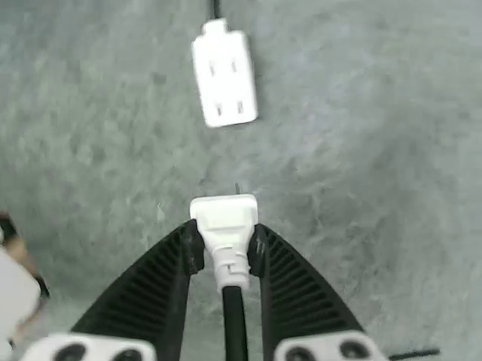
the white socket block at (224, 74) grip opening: 0.035 metres.
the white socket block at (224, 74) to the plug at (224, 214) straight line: 0.105 metres.
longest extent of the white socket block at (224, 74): 0.061 metres.
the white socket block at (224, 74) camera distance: 0.204 metres.
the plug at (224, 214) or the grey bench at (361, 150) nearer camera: The plug.
